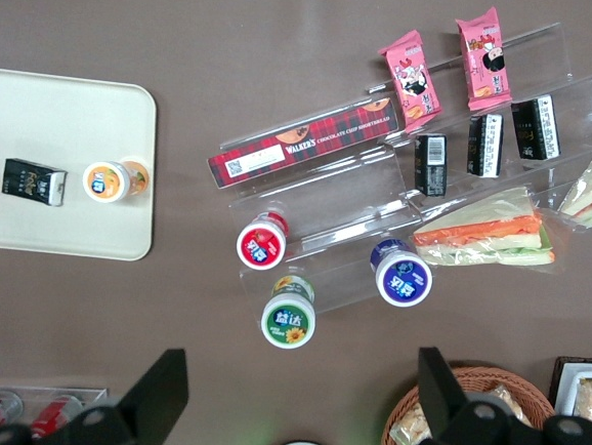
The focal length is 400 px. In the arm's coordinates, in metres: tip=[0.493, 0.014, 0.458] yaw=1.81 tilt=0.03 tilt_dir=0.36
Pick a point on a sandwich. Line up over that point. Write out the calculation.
Sandwich: at (496, 230)
Spot straight below the gripper: (325, 203)
Error right in the image ≈ 0.175 m
Error up in the image ≈ -0.003 m
Image right, in the arm's axes = (cos(yaw), sin(yaw)) = (cos(1.81), sin(1.81)) = (-0.237, 0.972)
Image up, in the arm's axes = (-sin(yaw), cos(yaw)) = (-0.972, -0.237)
Move = error right × image right + error up × image up = 0.175 × (-0.237, 0.972) + (-0.003) × (-0.972, -0.237) = (-0.039, 0.171) m
Target = tip + move = (0.493, 0.014) + (-0.039, 0.171) = (0.454, 0.185) m
Distance to move = √((-0.039)² + 0.171²) = 0.175 m
Lined up to begin with (within 0.02 m)? 0.175 ≥ 0.02, so no
